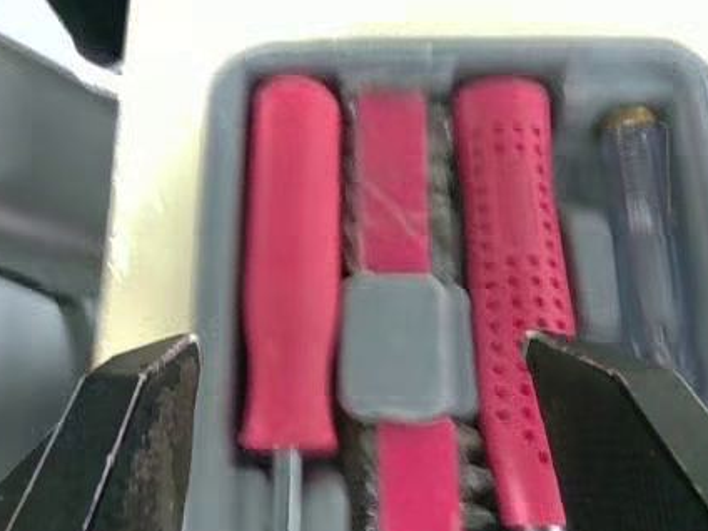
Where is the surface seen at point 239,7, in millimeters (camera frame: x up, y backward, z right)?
(70, -183, -32)

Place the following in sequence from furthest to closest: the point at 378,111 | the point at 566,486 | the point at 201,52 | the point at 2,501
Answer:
the point at 201,52 > the point at 378,111 > the point at 566,486 > the point at 2,501

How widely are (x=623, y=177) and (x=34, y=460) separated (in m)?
0.14

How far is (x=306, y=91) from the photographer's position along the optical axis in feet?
0.51

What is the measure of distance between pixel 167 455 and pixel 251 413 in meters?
0.06

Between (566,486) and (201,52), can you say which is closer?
(566,486)

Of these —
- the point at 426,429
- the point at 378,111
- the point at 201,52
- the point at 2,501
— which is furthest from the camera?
the point at 201,52

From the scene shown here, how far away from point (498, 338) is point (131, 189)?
0.10 meters

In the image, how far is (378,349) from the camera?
0.441 ft

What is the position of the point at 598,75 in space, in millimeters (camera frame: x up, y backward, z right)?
(43, -156, 55)

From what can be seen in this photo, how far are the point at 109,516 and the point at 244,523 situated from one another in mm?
75

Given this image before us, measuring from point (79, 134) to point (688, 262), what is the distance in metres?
0.24

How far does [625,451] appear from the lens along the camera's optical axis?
0.238 feet

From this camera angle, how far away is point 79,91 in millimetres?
282

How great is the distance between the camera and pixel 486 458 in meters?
0.13

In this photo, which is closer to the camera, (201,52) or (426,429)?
(426,429)

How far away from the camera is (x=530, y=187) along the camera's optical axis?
5.83 inches

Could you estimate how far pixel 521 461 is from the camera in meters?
0.13

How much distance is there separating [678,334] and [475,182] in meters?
0.05

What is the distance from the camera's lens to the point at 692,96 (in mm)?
154

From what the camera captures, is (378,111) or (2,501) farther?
(378,111)

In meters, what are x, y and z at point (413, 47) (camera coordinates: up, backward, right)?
(0.049, -0.155, 0.013)

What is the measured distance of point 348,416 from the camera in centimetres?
13.2
